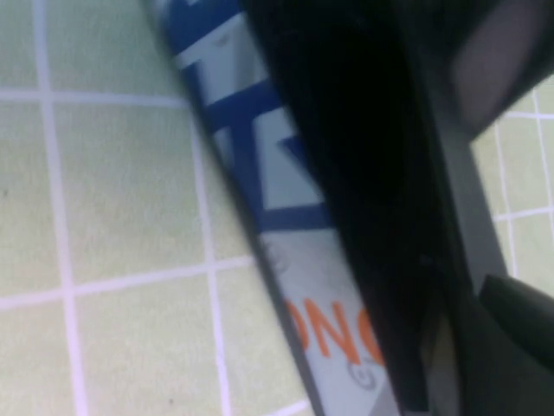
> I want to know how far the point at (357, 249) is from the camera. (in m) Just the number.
0.13
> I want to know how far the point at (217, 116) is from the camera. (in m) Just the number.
0.15
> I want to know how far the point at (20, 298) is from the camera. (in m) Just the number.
0.12
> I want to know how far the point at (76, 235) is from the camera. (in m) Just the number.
0.13
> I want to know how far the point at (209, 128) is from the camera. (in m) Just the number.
0.15
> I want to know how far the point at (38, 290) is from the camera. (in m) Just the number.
0.12
